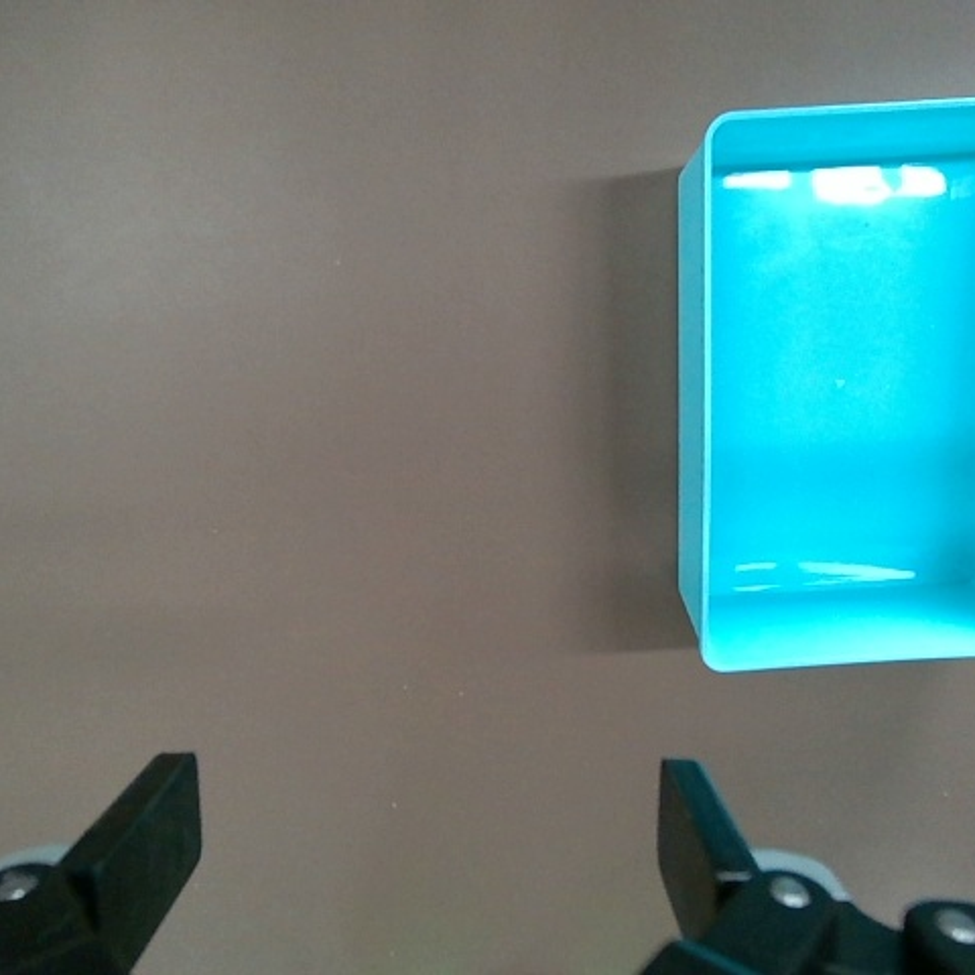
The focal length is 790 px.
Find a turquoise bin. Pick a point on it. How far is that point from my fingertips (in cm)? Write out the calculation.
Where the fingertips would meet: pixel (436, 776), depth ≈ 16.4 cm
Turquoise bin: pixel (904, 273), depth ≈ 52.4 cm
Forward = object depth - fingertip depth = 52.4 - 16.4 = 36.0 cm
Right of the fingertips ≈ 29.1 cm
Down from the fingertips ≈ -20.6 cm
Total distance = sqrt(forward^2 + right^2 + down^2) = sqrt(36.0^2 + 29.1^2 + (-20.6)^2) = 50.7 cm
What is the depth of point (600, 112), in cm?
50.4
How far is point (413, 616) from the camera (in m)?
0.58
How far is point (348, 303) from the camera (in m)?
0.53
